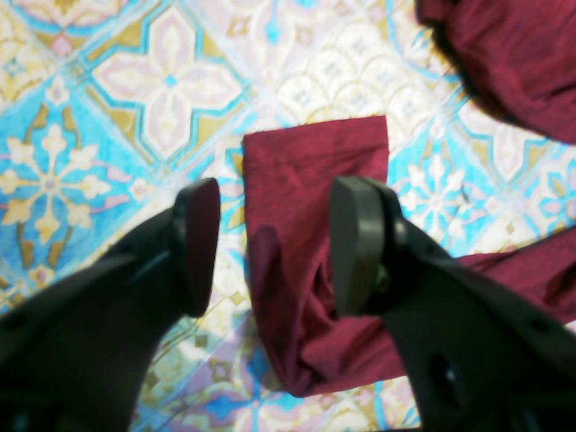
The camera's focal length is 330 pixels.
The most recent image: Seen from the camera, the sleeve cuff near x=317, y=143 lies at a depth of 21.6 centimeters.
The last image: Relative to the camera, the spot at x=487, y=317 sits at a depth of 6.1 centimeters.
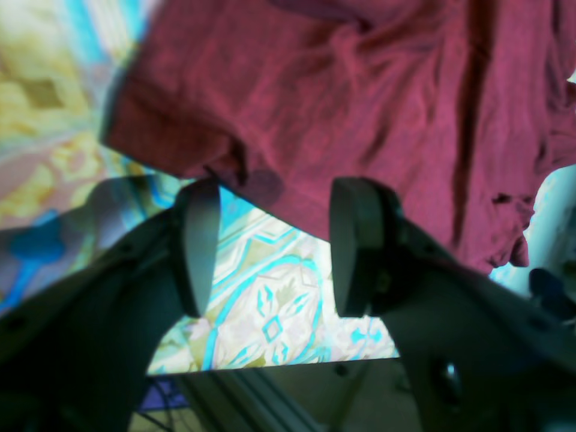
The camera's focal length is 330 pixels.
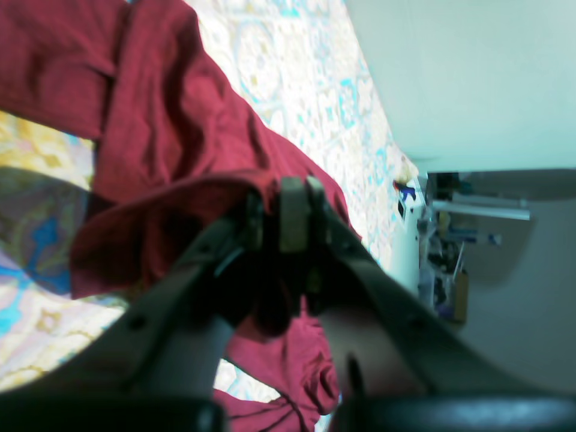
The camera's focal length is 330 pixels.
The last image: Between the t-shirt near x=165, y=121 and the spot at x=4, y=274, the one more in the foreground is the spot at x=4, y=274.
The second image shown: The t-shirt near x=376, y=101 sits 18.7 centimeters from the camera.
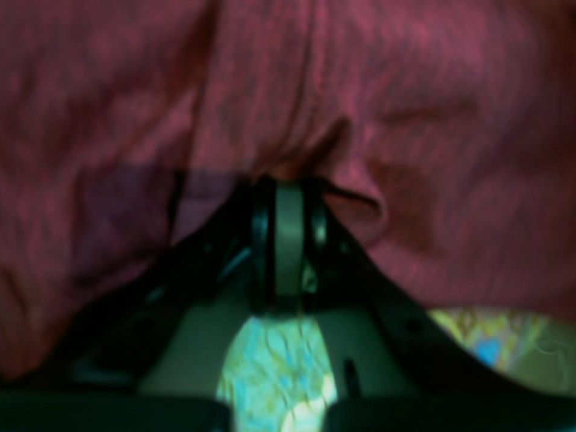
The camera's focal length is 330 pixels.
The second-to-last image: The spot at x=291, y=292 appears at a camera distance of 10.9 centimeters.
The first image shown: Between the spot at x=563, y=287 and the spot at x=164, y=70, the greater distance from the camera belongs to the spot at x=563, y=287.
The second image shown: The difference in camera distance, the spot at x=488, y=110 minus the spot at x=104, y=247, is 17.0 centimeters.
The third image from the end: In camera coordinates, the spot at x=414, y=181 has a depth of 23.8 centimeters.
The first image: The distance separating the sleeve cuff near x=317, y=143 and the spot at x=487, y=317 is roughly 17.0 centimeters.
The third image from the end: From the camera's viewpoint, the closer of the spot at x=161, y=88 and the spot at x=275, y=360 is the spot at x=161, y=88.
